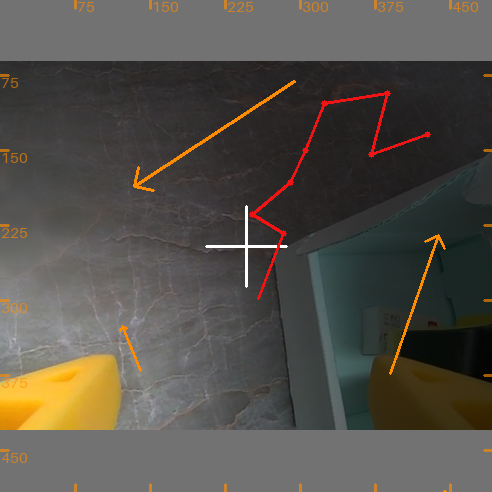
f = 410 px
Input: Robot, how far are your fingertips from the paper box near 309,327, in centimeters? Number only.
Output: 12.9
